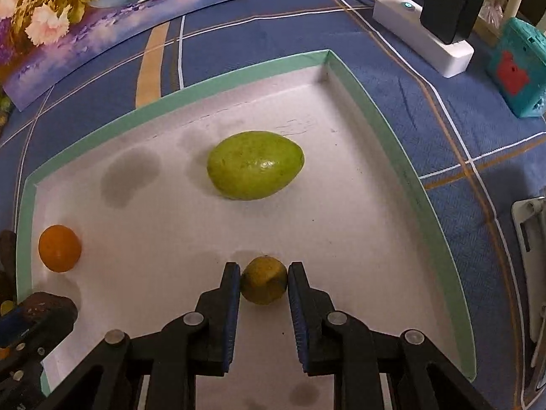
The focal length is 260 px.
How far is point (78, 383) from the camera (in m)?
0.042
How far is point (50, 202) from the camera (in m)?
0.189
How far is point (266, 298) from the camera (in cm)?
12.2
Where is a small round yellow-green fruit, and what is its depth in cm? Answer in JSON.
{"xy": [263, 280], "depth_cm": 12.1}
